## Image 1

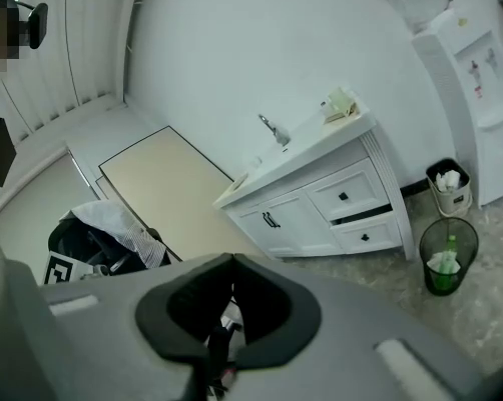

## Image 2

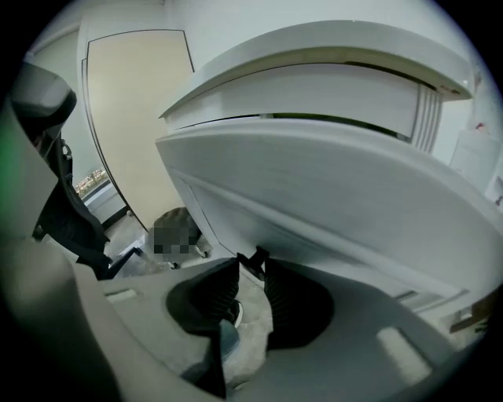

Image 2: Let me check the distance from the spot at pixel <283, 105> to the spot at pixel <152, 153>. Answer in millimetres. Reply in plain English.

929 mm or so.

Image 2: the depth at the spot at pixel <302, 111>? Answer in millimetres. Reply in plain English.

174 mm.

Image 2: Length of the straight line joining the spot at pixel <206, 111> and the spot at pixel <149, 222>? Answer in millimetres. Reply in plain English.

914 mm

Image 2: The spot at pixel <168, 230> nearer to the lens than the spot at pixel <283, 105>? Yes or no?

no

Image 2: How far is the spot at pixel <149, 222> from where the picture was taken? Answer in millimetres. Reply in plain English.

Maybe 744 mm.

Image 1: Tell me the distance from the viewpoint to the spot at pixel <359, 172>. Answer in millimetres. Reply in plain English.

Roughly 474 mm from the viewpoint.

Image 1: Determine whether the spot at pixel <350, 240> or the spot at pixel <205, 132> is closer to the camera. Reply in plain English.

The spot at pixel <350, 240> is in front.

